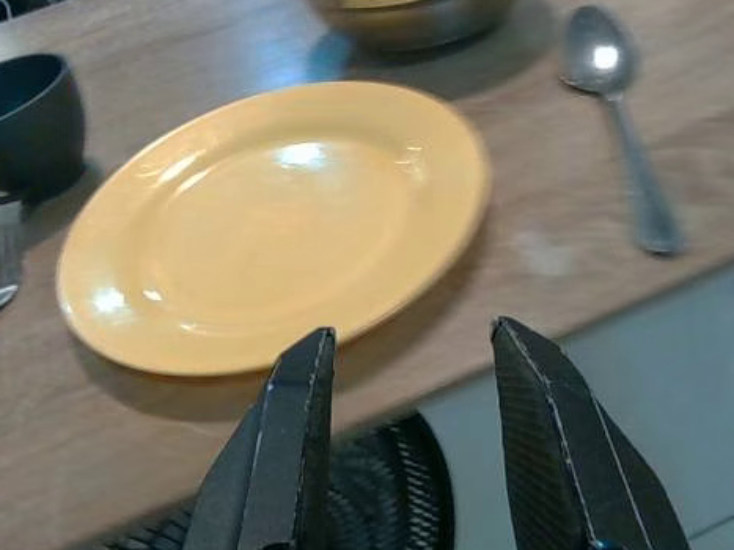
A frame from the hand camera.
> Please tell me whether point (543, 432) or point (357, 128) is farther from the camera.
point (357, 128)
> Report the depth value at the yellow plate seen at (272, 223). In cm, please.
31.1
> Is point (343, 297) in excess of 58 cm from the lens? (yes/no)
no
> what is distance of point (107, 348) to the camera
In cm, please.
25.5
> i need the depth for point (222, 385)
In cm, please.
24.9
